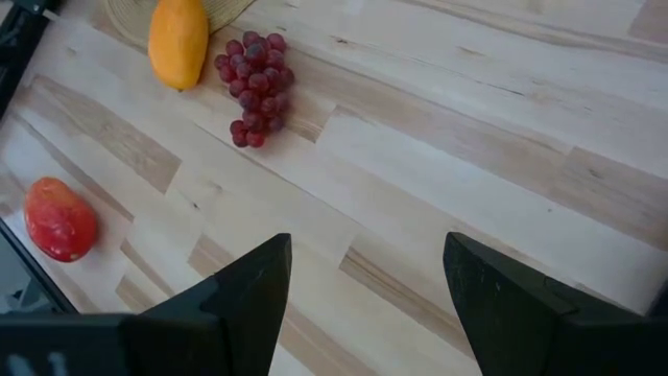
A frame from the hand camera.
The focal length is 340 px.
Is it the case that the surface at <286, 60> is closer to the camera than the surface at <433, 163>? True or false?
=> false
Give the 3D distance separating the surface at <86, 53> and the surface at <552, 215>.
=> 64.3 centimeters
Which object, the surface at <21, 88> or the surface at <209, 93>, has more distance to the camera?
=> the surface at <21, 88>
